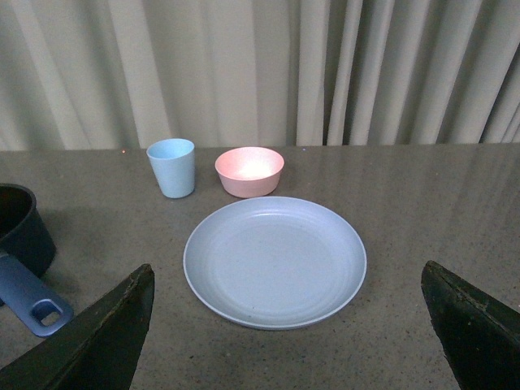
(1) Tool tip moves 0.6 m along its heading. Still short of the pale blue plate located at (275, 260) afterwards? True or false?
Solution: False
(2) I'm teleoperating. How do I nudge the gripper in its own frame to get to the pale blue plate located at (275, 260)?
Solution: 0.010 m to the right / 0.209 m down / 0.247 m forward
